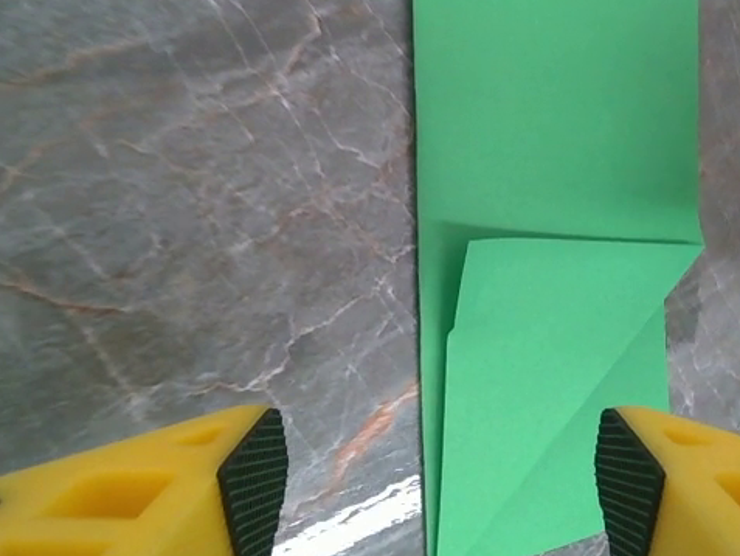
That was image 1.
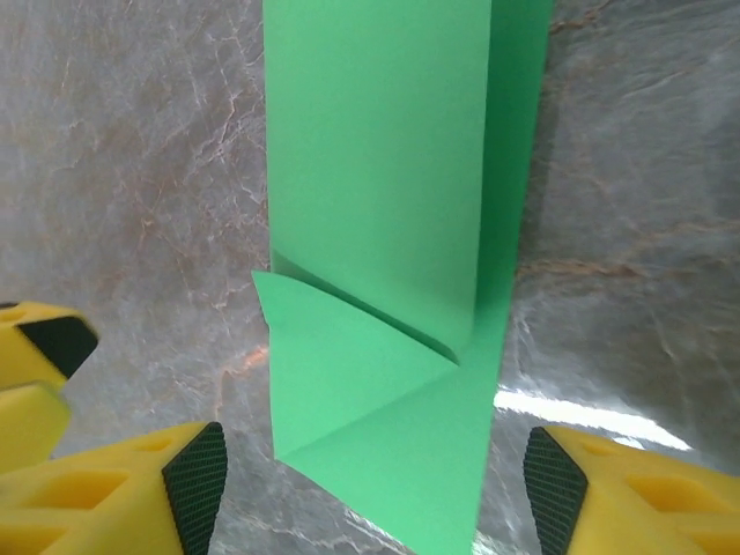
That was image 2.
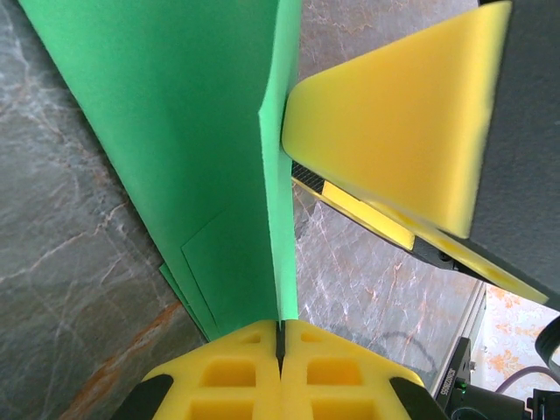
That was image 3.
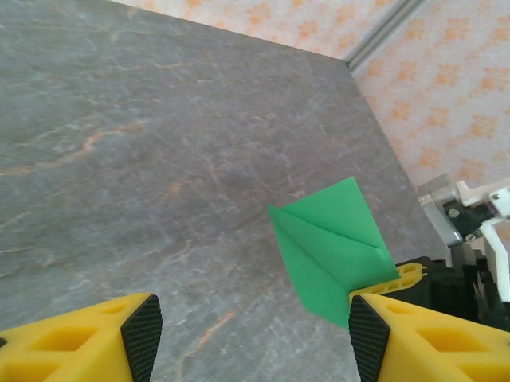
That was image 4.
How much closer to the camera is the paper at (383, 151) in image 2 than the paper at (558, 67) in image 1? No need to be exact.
61 millimetres

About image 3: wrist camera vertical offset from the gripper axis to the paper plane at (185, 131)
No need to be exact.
54 millimetres up

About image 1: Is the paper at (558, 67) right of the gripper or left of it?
right

